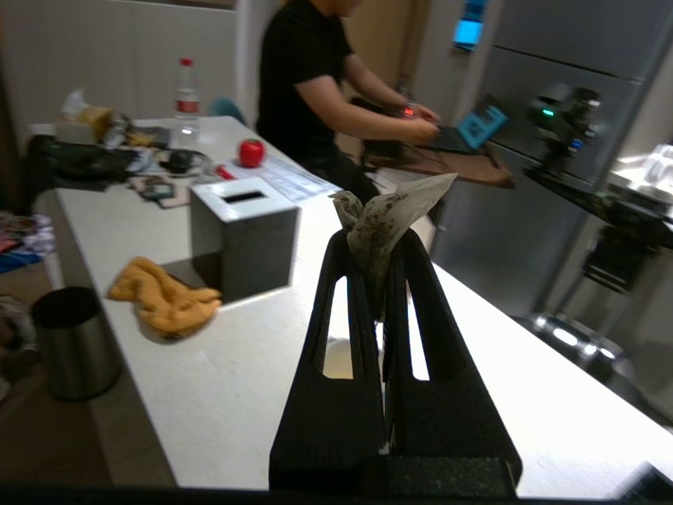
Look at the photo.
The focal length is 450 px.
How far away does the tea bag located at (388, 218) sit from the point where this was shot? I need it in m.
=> 0.123m
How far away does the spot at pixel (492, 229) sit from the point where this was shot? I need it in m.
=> 1.883m
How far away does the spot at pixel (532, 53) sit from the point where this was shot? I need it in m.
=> 1.682m
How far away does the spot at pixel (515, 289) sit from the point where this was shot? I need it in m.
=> 1.875m
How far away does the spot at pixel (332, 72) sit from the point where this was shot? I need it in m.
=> 1.484m
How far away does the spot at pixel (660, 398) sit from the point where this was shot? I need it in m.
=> 1.616m
